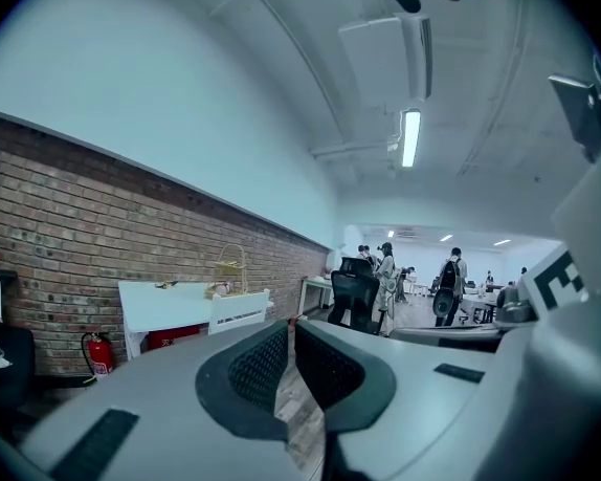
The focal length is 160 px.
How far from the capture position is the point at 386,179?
335.9cm

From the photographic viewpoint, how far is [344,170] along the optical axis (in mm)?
3192

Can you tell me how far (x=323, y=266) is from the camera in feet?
11.57

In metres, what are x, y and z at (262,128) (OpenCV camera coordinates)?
(-0.373, -1.147, 1.394)

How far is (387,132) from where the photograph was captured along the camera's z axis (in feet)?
6.97

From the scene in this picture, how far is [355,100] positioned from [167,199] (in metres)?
2.50

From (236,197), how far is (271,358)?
1314 millimetres

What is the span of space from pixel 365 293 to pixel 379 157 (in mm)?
2580

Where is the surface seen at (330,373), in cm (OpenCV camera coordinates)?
(1.7, 7.3, 7.2)

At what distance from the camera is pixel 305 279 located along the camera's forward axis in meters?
2.65

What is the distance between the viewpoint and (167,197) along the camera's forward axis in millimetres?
837

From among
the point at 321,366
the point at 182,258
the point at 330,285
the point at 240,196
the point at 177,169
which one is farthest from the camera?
the point at 330,285

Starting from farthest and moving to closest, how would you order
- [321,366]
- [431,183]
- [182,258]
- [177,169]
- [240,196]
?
[431,183], [240,196], [182,258], [177,169], [321,366]

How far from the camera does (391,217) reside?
3233 millimetres

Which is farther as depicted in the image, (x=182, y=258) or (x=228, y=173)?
(x=228, y=173)

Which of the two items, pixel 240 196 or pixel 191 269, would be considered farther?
pixel 240 196

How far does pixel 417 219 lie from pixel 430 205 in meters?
0.43

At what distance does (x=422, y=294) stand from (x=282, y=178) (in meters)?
6.28

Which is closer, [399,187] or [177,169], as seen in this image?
[177,169]

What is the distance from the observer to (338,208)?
3801mm

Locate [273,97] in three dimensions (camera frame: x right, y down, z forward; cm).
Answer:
(-28.4, -167.3, 147.7)

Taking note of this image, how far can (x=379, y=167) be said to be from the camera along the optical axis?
9.978ft

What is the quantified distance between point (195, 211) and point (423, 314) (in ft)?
17.96
